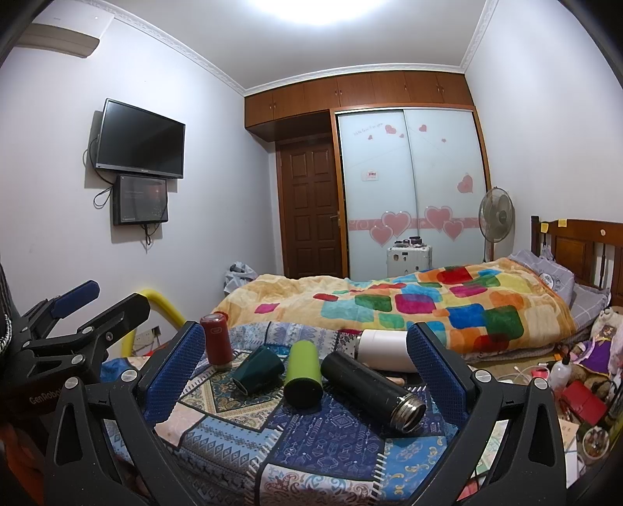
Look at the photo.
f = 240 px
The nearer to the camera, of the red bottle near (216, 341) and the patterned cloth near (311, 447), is the patterned cloth.
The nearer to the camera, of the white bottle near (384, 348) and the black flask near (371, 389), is the black flask.
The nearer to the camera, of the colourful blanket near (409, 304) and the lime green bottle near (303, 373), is the lime green bottle.
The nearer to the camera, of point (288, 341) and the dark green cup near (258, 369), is the dark green cup near (258, 369).
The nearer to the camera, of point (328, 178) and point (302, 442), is point (302, 442).
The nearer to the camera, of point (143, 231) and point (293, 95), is point (143, 231).
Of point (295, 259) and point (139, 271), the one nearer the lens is point (139, 271).
